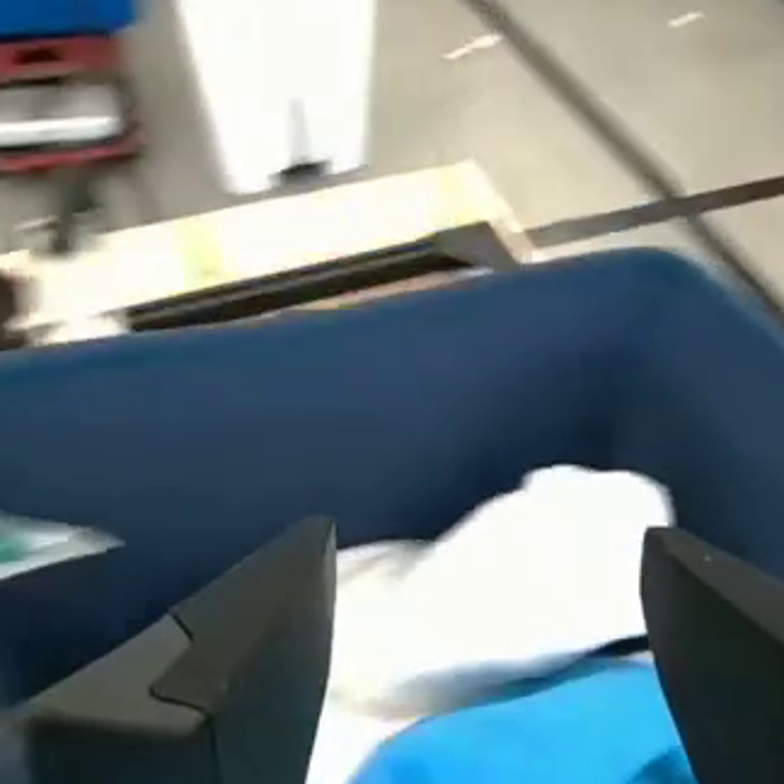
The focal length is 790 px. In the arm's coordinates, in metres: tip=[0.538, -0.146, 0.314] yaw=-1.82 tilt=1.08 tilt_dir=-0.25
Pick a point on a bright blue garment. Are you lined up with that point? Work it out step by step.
Bright blue garment: pixel (550, 756)
Going straight down, the gripper lands at: (461, 769)
Error right in the image ≈ 0.021 m
Error up in the image ≈ 0.004 m
Image right, in the arm's axes = (cos(yaw), sin(yaw)) = (cos(-1.82), sin(-1.82)) = (-0.247, -0.969)
Image up, in the arm's axes = (-sin(yaw), cos(yaw)) = (0.969, -0.247)
Move = error right * image right + error up * image up = 0.021 * (-0.247, -0.969) + 0.004 * (0.969, -0.247) = (-0.001, -0.021) m
Target = tip + move = (0.538, -0.146) + (-0.001, -0.021) = (0.537, -0.167) m
Length of the move = sqrt((-0.001)^2 + (-0.021)^2) = 0.021 m
Lined up (within 0.02 m)? 0.021 >= 0.02, so no
